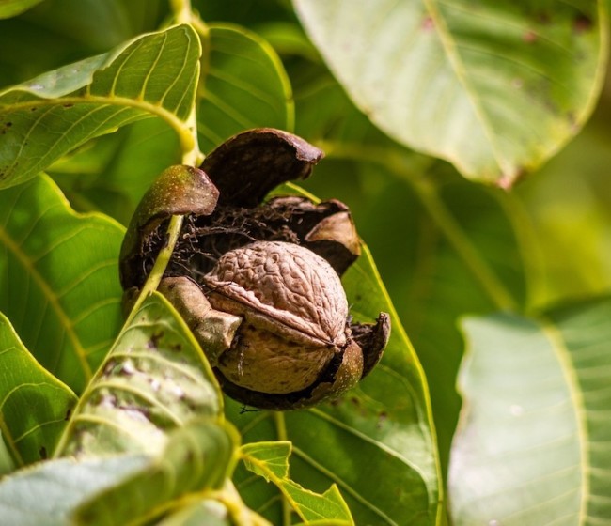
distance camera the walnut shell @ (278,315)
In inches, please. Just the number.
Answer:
12.2
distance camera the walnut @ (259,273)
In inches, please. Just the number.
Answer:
12.4
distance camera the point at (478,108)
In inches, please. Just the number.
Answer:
15.9
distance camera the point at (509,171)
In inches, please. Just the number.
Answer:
15.5
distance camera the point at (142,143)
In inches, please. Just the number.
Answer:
15.8
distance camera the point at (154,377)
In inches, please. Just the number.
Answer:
11.6
